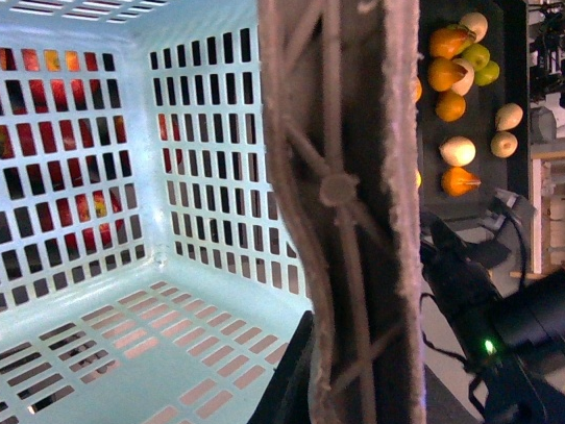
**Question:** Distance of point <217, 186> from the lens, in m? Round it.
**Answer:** Point <217, 186> sits about 0.32 m away.

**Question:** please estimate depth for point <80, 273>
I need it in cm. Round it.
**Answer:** 33 cm, roughly.

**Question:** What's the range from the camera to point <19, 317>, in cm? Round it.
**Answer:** It's roughly 30 cm from the lens.

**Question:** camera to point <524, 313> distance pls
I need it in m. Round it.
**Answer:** Depth: 0.31 m.

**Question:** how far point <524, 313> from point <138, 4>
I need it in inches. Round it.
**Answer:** Somewhere around 14 in.

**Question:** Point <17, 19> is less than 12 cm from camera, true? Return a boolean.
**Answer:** False

